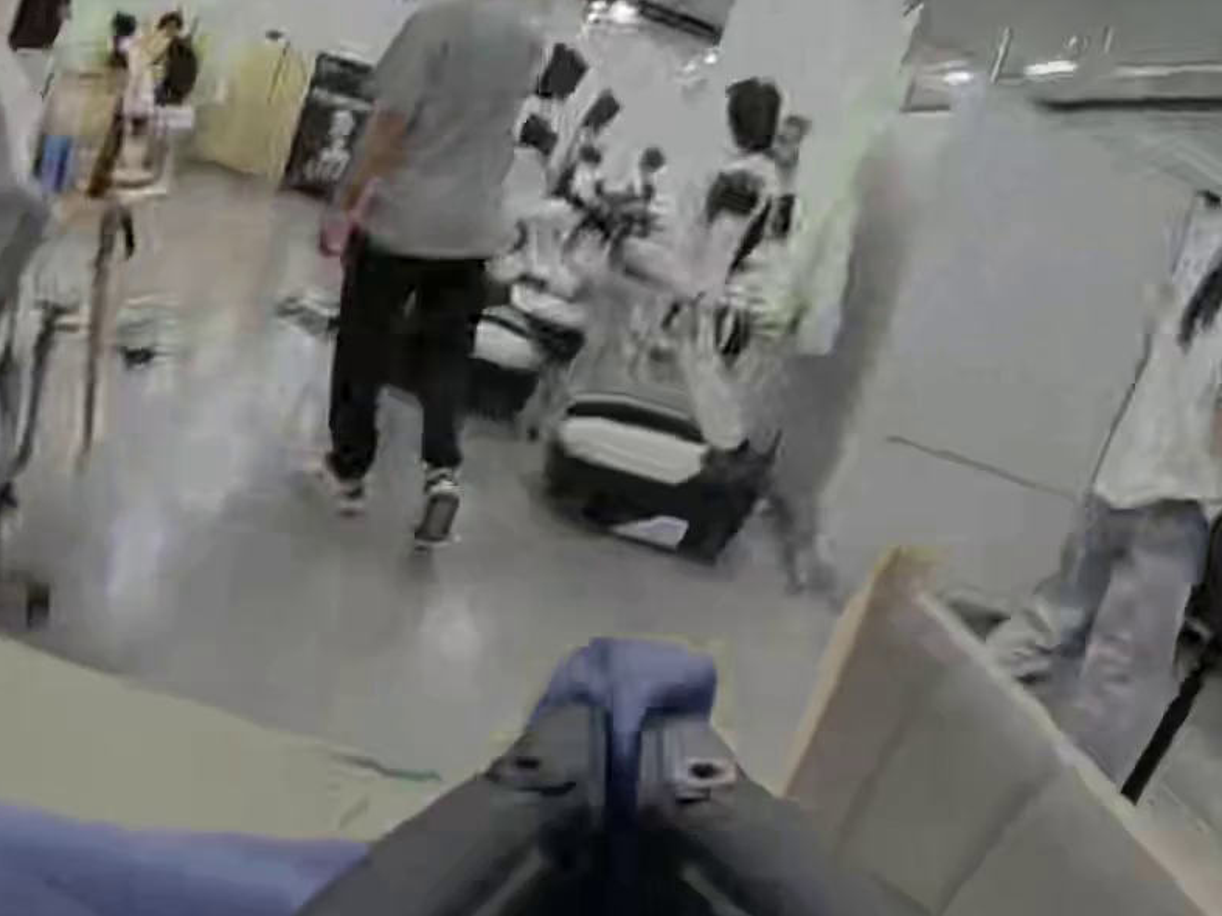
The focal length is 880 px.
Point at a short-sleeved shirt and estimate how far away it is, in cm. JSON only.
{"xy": [457, 73], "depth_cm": 209.0}
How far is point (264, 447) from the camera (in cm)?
259.0
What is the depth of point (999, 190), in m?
2.712
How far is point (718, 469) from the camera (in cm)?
277.6
